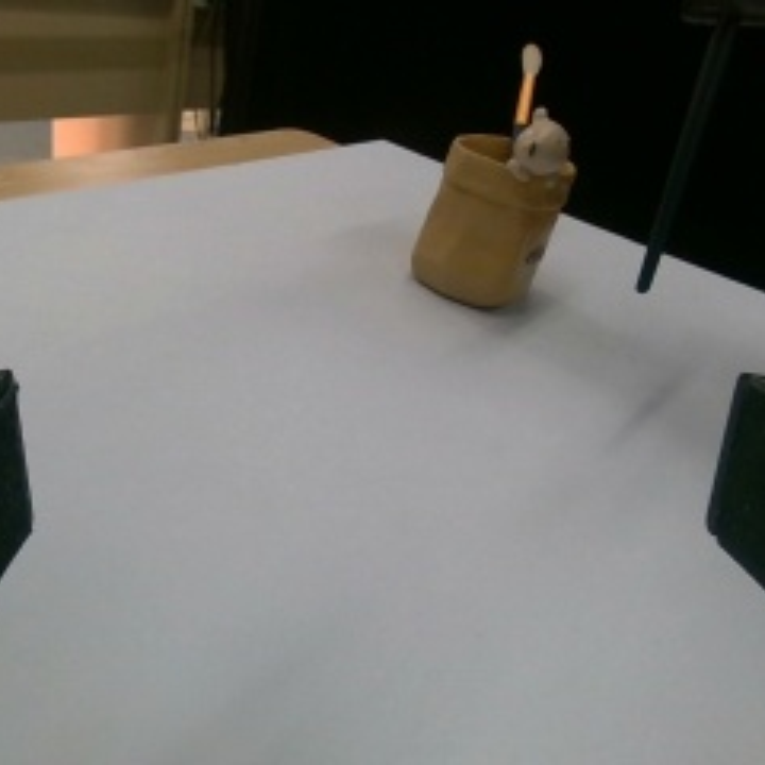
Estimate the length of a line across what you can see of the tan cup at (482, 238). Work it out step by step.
Physical span ≈ 7.0 cm
Edges: (459, 297), (509, 173)
Apparent span = sqrt((509 - 459)^2 + (297 - 173)^2) = 134 px
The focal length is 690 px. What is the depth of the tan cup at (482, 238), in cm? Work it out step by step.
Distance from the camera = focal length * physical span / apparent span = 690 * 7.0 / 134 = 36.0 cm
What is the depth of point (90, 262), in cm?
35.1
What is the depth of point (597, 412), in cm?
32.3
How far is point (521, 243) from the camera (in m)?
0.369
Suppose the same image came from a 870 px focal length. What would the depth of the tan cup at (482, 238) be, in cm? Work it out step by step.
Distance from the camera = focal length * physical span / apparent span = 870 * 7.0 / 134 = 45.4 cm
